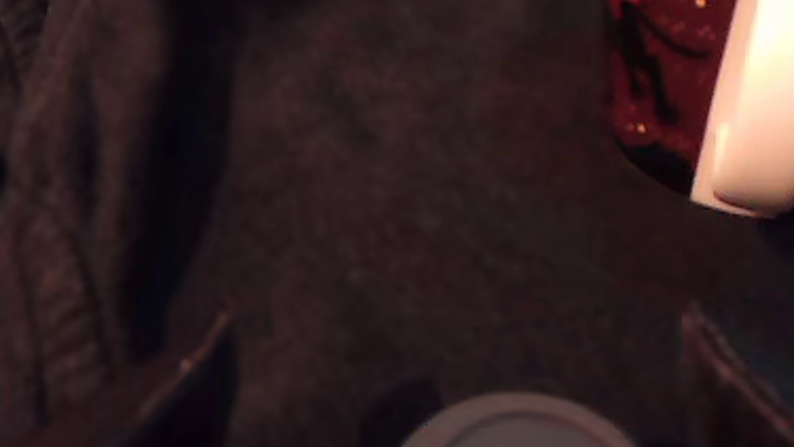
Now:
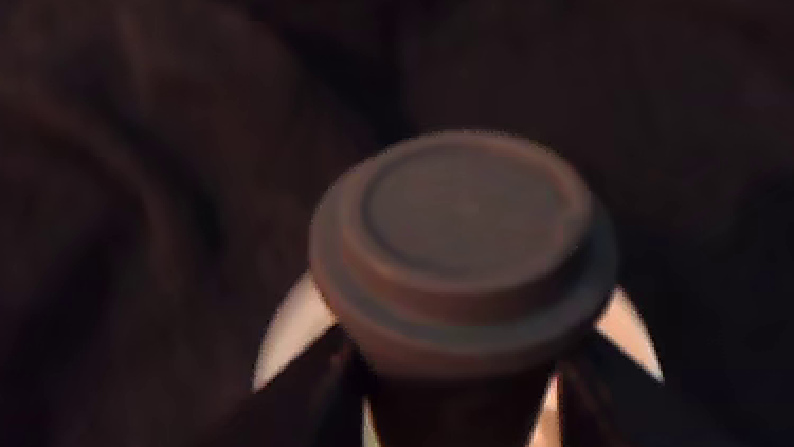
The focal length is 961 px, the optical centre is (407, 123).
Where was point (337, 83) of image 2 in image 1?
out of view
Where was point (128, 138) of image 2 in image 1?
out of view
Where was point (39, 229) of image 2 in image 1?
out of view
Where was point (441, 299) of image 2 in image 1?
moved
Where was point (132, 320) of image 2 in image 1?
out of view
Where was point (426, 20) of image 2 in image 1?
out of view
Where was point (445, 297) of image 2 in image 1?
moved
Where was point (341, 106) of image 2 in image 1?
out of view
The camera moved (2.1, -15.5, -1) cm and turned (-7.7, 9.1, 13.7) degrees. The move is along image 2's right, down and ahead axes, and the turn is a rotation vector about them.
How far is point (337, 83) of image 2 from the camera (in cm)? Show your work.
Same point in image 1: out of view, so can't triangulate
Estimated depth: about 35.9 cm
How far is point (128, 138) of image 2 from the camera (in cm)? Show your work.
Same point in image 1: out of view, so can't triangulate
Estimated depth: about 31.3 cm
